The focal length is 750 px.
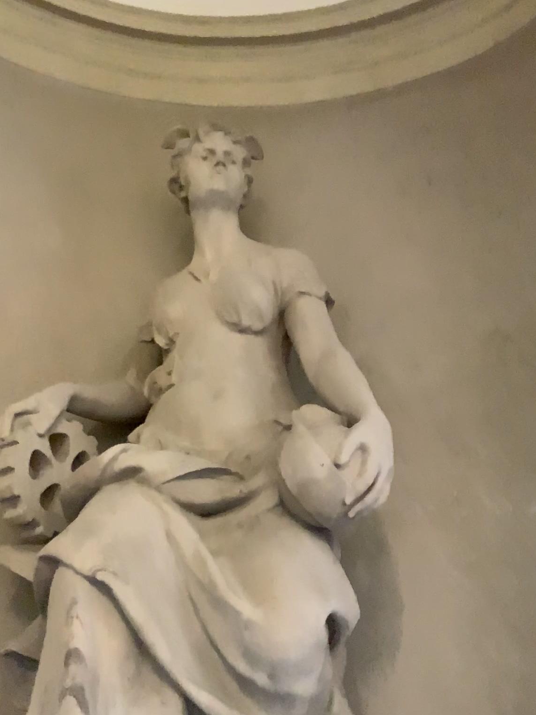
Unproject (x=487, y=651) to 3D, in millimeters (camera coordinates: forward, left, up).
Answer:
(2906, -847, -1134)

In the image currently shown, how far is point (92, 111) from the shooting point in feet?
13.3

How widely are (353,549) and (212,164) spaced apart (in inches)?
69.9

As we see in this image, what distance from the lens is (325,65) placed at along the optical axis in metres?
4.21

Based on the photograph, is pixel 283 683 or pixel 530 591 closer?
pixel 283 683

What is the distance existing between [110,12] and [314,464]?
10.1 feet

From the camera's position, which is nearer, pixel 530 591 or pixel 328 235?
pixel 530 591

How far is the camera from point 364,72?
4128 mm

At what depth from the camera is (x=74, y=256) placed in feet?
12.3

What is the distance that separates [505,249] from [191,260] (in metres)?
1.42

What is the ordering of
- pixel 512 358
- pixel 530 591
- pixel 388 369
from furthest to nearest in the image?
pixel 388 369
pixel 512 358
pixel 530 591

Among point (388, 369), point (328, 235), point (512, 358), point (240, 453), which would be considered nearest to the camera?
point (240, 453)

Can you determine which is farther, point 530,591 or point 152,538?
point 530,591

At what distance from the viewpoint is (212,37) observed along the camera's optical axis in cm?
430

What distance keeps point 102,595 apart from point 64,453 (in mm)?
988

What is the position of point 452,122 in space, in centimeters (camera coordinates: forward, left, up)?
(380, -92, 118)

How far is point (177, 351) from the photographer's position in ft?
9.99

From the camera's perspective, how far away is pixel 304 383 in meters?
3.30

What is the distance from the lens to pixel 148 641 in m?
1.98

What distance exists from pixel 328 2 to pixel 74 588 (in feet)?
12.0

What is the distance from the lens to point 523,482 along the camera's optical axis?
304 cm

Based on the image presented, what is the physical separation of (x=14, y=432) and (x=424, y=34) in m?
2.93

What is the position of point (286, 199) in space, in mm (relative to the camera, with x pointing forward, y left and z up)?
(3998, -98, 835)
